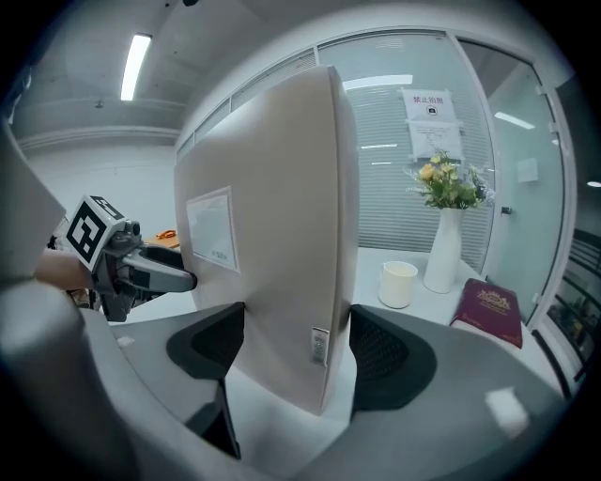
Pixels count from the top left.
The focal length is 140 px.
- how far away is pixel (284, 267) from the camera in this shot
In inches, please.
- Roughly 2.6in from the viewpoint.
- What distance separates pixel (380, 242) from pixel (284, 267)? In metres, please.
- approx 0.917m
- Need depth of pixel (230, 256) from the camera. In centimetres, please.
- Approximately 9.2cm.
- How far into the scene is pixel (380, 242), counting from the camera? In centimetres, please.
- 81.9cm, roughly.
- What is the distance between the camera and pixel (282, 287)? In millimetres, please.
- I'd say 70mm.
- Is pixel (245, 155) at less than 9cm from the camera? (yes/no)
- Yes
